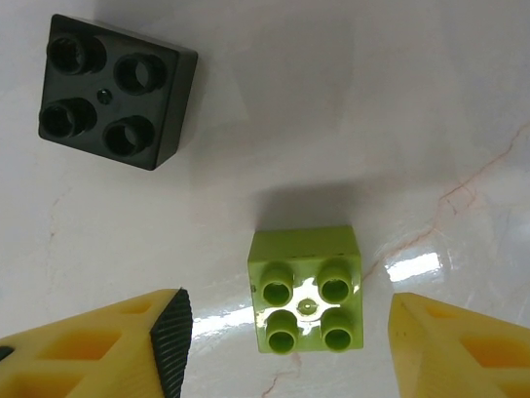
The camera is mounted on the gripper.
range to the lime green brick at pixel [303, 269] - 4.2 in.
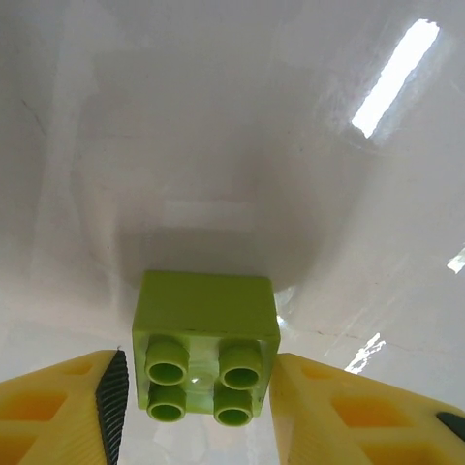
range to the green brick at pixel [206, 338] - 3.1 in.
